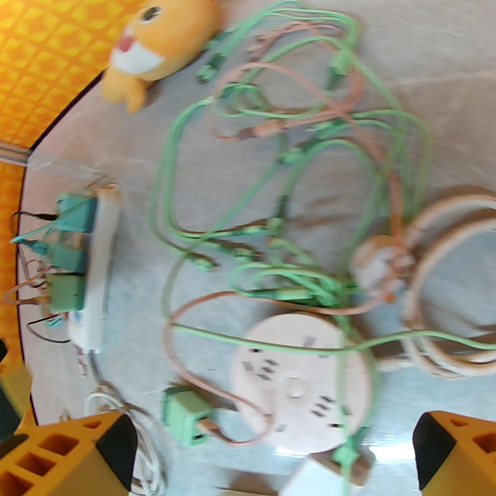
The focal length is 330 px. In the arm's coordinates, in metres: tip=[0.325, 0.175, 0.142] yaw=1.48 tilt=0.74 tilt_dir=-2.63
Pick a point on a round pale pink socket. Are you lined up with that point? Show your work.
Round pale pink socket: pixel (300, 381)
Where the gripper would land if lowered vertically: (353, 360)
Gap right in the picture: about -0.035 m
Gap up in the picture: about -0.016 m
Picture right, in the arm's axes = (cos(yaw), sin(yaw)) = (cos(1.48), sin(1.48)) = (0.091, 0.996)
Picture up, in the arm's axes = (-sin(yaw), cos(yaw)) = (-0.996, 0.091)
Move = gap right * picture right + gap up * picture up = -0.035 * (0.091, 0.996) + (-0.016) * (-0.996, 0.091) = (0.013, -0.036) m
New position = tip + move = (0.325, 0.175) + (0.013, -0.036) = (0.338, 0.139) m
Distance to move = sqrt(0.013^2 + (-0.036)^2) = 0.038 m
Lined up (within 0.02 m)? 0.038 >= 0.02, so no
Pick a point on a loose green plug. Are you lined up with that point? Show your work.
Loose green plug: pixel (187, 415)
Where the gripper would land if lowered vertically: (353, 360)
Gap right in the picture: about -0.133 m
Gap up in the picture: about -0.059 m
Picture right, in the arm's axes = (cos(yaw), sin(yaw)) = (cos(1.48), sin(1.48)) = (0.091, 0.996)
Picture up, in the arm's axes = (-sin(yaw), cos(yaw)) = (-0.996, 0.091)
Move = gap right * picture right + gap up * picture up = -0.133 * (0.091, 0.996) + (-0.059) * (-0.996, 0.091) = (0.047, -0.138) m
New position = tip + move = (0.325, 0.175) + (0.047, -0.138) = (0.372, 0.037) m
Distance to move = sqrt(0.047^2 + (-0.138)^2) = 0.146 m
Lined up (within 0.02 m)? 0.146 >= 0.02, so no
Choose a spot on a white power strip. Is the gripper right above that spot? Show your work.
White power strip: pixel (99, 273)
Where the gripper would land if lowered vertically: (353, 360)
Gap right in the picture: about -0.285 m
Gap up in the picture: about 0.065 m
Picture right, in the arm's axes = (cos(yaw), sin(yaw)) = (cos(1.48), sin(1.48)) = (0.091, 0.996)
Picture up, in the arm's axes = (-sin(yaw), cos(yaw)) = (-0.996, 0.091)
Move = gap right * picture right + gap up * picture up = -0.285 * (0.091, 0.996) + 0.065 * (-0.996, 0.091) = (-0.091, -0.278) m
New position = tip + move = (0.325, 0.175) + (-0.091, -0.278) = (0.234, -0.103) m
Distance to move = sqrt((-0.091)^2 + (-0.278)^2) = 0.293 m
Lined up (within 0.02 m)? 0.293 >= 0.02, so no
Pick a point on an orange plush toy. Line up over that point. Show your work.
Orange plush toy: pixel (165, 38)
Where the gripper would land if lowered vertically: (353, 360)
Gap right in the picture: about -0.144 m
Gap up in the picture: about 0.283 m
Picture right, in the arm's axes = (cos(yaw), sin(yaw)) = (cos(1.48), sin(1.48)) = (0.091, 0.996)
Picture up, in the arm's axes = (-sin(yaw), cos(yaw)) = (-0.996, 0.091)
Move = gap right * picture right + gap up * picture up = -0.144 * (0.091, 0.996) + 0.283 * (-0.996, 0.091) = (-0.295, -0.118) m
New position = tip + move = (0.325, 0.175) + (-0.295, -0.118) = (0.030, 0.057) m
Distance to move = sqrt((-0.295)^2 + (-0.118)^2) = 0.318 m
Lined up already (within 0.02 m)? 0.318 >= 0.02, so no
